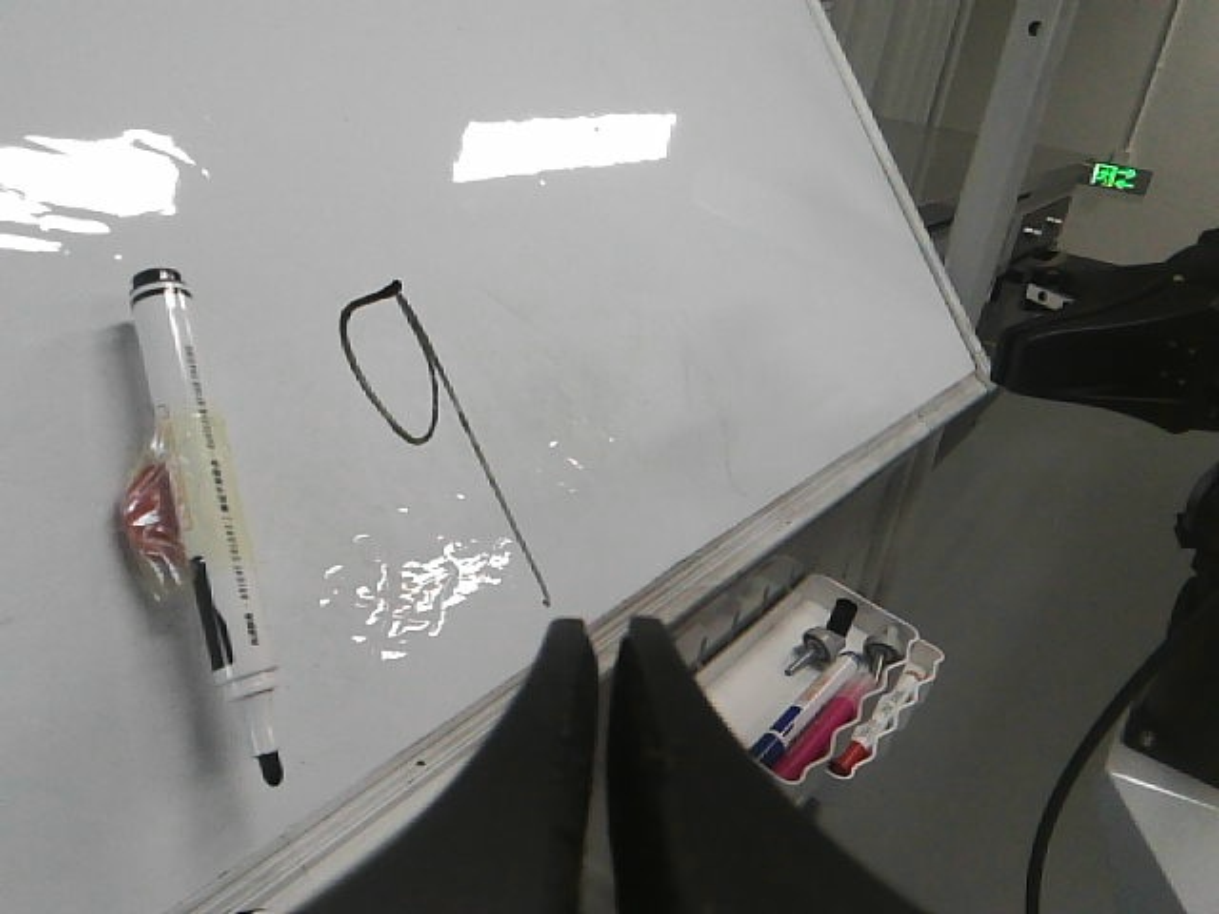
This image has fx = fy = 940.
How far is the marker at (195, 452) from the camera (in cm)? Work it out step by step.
Actual size ≈ 14.0 cm
Endpoints: (157, 270), (267, 784)
Size in pixels = √((267 - 157)² + (784 - 270)²) = 526 px
Distance = focal length × actual size / size in pixels = 940 × 14.0 / 526 = 25.0 cm
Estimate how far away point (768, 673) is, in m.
0.609
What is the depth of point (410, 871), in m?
0.065
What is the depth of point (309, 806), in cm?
26.4
